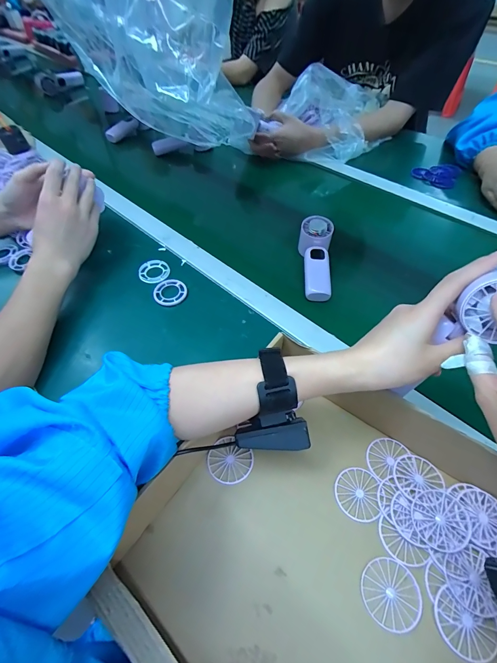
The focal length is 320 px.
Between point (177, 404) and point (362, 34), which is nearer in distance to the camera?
point (177, 404)

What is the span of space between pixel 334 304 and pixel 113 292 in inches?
38.22

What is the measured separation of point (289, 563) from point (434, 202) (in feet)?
2.291

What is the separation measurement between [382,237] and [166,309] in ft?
3.115

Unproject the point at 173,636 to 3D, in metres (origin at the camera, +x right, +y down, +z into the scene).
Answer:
(-0.064, 0.261, 0.271)

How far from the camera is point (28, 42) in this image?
1592mm

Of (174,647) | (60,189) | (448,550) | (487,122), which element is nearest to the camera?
(174,647)

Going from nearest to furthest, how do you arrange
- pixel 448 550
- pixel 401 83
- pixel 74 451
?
1. pixel 74 451
2. pixel 448 550
3. pixel 401 83

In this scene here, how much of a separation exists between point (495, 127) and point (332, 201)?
20.90 inches

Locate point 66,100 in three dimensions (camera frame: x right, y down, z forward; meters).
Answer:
(-0.717, -0.911, 1.247)

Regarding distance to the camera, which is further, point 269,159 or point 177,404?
point 269,159

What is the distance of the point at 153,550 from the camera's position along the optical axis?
0.305 meters

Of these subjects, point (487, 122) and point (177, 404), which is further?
point (487, 122)

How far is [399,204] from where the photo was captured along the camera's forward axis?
3.600ft

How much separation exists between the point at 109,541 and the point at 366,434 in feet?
0.937

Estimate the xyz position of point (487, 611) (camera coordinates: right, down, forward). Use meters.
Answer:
(0.205, 0.240, 0.271)

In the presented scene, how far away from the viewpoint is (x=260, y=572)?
29.4 centimetres

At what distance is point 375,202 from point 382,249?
0.555 feet

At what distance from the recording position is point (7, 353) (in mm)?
387

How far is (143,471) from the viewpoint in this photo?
10.32 inches

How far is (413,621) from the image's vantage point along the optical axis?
272 millimetres

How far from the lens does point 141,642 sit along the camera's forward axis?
22.4cm

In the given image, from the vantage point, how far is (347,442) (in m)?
0.367
